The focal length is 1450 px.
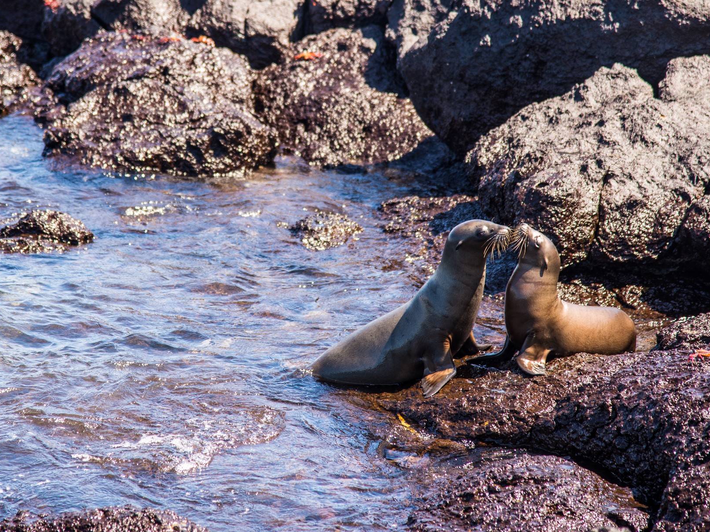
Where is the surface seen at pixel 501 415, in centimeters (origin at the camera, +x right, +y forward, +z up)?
(95, 934, -97)

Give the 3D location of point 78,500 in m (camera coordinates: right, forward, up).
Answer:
(-1.53, 8.03, -1.30)

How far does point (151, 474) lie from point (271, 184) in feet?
43.5

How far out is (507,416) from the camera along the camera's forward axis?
30.6 feet

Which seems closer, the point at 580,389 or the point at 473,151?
the point at 580,389

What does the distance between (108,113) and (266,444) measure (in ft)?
47.3

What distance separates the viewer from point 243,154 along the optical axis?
22295mm

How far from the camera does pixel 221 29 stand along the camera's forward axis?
26.7 m

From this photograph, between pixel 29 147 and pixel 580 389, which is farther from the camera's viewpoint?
pixel 29 147

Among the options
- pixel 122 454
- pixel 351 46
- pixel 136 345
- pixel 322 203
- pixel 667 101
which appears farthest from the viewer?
pixel 351 46

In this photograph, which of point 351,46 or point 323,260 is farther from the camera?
point 351,46

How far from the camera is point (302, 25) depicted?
89.5 ft

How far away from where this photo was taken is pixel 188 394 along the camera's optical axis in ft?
35.6

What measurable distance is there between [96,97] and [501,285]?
34.5 ft

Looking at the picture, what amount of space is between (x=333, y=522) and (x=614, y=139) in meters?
8.25

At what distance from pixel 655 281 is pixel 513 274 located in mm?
3568

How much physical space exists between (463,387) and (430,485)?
1871 millimetres

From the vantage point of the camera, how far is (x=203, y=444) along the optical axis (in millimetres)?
9351

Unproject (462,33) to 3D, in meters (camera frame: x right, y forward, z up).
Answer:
(1.51, 20.33, 3.28)

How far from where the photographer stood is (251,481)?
854 centimetres

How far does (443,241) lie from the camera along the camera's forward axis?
1696 centimetres

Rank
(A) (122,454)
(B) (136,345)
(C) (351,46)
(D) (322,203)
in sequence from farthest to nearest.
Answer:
1. (C) (351,46)
2. (D) (322,203)
3. (B) (136,345)
4. (A) (122,454)

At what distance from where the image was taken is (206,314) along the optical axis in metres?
14.2
